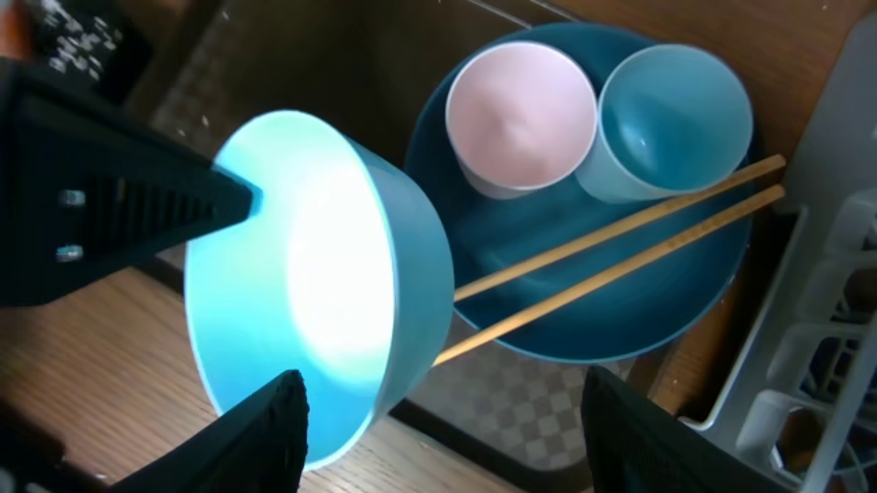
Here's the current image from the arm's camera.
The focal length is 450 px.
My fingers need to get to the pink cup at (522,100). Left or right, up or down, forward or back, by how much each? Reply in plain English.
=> Approximately 5.0 centimeters to the right, 4.0 centimeters up and 20.1 centimeters forward.
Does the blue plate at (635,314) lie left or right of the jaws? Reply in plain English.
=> Right, judging by the image.
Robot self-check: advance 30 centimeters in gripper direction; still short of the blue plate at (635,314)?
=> No.
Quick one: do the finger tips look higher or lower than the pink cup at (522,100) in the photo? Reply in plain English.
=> In the photo, the finger tips appear lower than the pink cup at (522,100).
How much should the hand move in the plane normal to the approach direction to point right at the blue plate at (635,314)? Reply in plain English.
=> The sideways and vertical offset from the gripper's axis to the blue plate at (635,314) is 12.4 centimeters to the right and 8.3 centimeters down.
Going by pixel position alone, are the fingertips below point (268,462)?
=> No.
